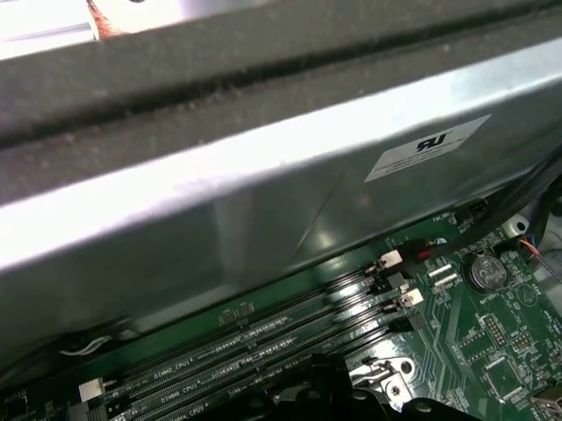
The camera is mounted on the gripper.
Tell me if point (500,23) is beyond 8cm from the camera.
=> no
How far is point (417,395) away from point (118,172)? Roughly is fine. Tell me briefly.
=> A string stretched from point (417,395) to point (118,172) would measure 18cm.
Distance of point (360,356) from the lens? Roughly is fine. Tell me briefly.
=> Point (360,356) sits 17cm from the camera.
Is point (505,244) nearer the camera than point (100,224), or is it the reverse? Tell me briefly.
=> Between point (505,244) and point (100,224), the one more in the foreground is point (100,224).
I need to know: is point (118,172) over 6cm from the camera?
=> no
When you look at this picture and think about how far things are from the camera, which would you say is nearer, point (417,395) or point (45,346)? Tell me briefly.
=> Of point (417,395) and point (45,346), the shallower in depth is point (45,346).
Give me the direct distance from point (360,356) to point (500,23). Roughly is fine. Tell me briefly.
=> Taking depth into account, point (360,356) and point (500,23) are 16cm apart.
